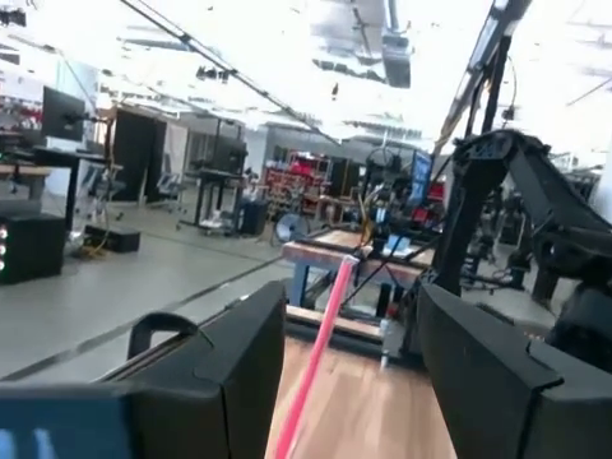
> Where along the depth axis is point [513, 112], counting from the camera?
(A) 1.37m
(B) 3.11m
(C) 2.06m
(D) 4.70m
D
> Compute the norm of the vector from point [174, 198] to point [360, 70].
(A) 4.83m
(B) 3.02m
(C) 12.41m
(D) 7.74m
B
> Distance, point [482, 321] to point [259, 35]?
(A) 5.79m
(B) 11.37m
A
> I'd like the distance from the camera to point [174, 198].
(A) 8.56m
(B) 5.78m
B
